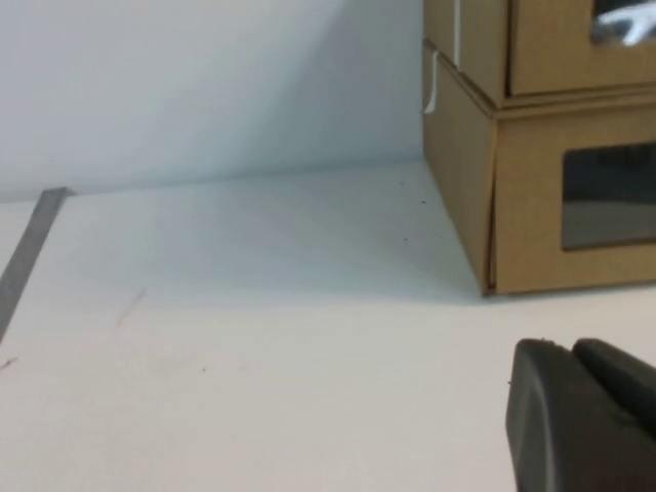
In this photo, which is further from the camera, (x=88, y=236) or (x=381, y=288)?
(x=88, y=236)

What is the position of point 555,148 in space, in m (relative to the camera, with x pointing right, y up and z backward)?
(0.145, 0.066, -0.388)

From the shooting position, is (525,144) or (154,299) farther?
(154,299)

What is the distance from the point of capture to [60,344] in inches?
17.20

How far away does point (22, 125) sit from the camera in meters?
0.599

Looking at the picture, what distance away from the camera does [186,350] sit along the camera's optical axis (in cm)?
41.7

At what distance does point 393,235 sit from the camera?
0.534 m

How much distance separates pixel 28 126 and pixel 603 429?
2.046ft

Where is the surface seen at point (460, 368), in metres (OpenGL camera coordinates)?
(0.085, -0.070, -0.378)

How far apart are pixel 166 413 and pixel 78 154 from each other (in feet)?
1.145

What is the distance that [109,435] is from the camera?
1.166 ft

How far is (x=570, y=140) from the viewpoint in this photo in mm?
386

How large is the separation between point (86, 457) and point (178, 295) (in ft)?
0.523

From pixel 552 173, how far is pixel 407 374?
0.515ft

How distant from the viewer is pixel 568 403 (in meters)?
0.090

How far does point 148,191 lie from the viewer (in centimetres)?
66.7

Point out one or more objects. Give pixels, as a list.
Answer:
- grey tape strip (26, 256)

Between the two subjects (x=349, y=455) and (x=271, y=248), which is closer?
(x=349, y=455)
